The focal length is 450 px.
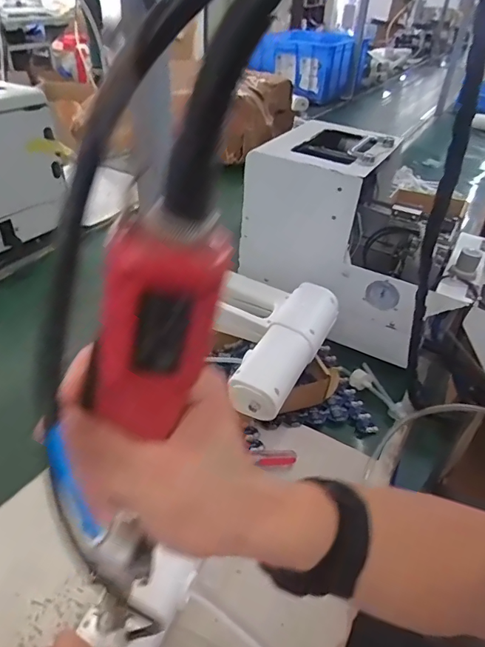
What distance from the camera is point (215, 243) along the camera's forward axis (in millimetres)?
144

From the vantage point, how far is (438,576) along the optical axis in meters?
0.311

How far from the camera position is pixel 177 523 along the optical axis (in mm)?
185

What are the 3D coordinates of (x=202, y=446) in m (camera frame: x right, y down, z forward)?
(-0.017, 0.052, 0.194)

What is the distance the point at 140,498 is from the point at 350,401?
0.495m

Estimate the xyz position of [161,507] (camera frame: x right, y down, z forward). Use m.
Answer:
(-0.033, 0.075, 0.183)

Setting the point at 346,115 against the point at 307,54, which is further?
the point at 346,115

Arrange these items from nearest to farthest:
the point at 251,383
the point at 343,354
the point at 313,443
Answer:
the point at 251,383 < the point at 313,443 < the point at 343,354

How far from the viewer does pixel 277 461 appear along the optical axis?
537 millimetres

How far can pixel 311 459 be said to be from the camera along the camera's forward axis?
56.8 centimetres

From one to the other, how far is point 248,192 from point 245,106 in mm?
767

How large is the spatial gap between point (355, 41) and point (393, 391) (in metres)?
2.225

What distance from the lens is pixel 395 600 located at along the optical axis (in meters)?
0.309

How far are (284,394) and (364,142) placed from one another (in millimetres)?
450

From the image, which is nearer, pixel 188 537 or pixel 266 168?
pixel 188 537

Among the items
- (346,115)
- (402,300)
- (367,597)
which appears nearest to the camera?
(367,597)

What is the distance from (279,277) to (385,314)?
169mm

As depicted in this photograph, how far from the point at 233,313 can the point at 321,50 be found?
6.637ft

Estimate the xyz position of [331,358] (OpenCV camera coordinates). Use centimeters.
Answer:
(13.8, 5.5, 70.2)

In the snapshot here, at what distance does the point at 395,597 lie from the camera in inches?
12.21

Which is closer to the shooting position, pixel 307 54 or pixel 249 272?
pixel 249 272

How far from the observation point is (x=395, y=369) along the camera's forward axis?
70.5 cm

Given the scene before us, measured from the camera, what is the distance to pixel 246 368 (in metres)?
0.521
